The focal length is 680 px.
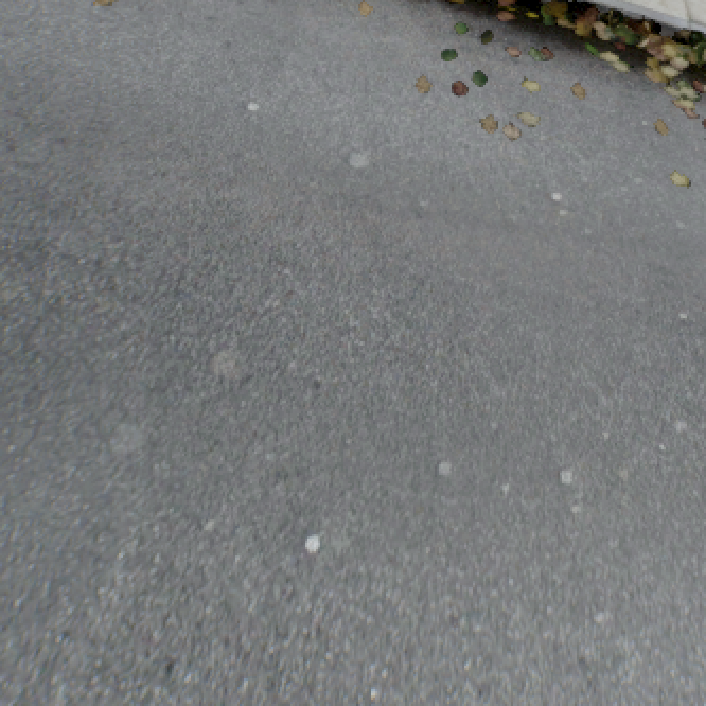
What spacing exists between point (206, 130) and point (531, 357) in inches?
81.3

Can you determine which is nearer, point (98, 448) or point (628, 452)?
point (98, 448)

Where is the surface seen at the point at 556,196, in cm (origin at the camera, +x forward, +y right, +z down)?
(369, 118, -90)

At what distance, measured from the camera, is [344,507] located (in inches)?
103

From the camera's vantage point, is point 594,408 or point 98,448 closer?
point 98,448

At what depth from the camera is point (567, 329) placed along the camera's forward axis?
316cm

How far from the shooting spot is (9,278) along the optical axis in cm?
301

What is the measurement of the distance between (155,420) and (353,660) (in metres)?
1.08

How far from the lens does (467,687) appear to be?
2.33 metres

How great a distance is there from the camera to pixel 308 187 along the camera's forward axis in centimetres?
349

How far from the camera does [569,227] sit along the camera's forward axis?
3557mm

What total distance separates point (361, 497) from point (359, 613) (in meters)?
0.39

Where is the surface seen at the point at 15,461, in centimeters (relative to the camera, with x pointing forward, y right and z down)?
(261, -108, 32)

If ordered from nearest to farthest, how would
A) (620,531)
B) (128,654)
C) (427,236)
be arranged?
(128,654)
(620,531)
(427,236)

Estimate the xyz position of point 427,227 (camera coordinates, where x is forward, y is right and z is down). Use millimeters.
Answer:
(3430, 392, -652)

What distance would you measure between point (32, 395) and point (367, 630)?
144cm

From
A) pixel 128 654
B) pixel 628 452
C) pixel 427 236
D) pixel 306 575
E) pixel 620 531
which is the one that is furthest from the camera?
pixel 427 236

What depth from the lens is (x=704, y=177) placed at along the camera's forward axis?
13.1 ft

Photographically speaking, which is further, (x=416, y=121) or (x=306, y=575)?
(x=416, y=121)

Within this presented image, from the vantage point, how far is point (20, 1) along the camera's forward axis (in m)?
4.06

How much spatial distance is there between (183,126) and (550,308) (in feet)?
6.98

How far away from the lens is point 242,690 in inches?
90.5

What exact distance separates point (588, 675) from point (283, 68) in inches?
136
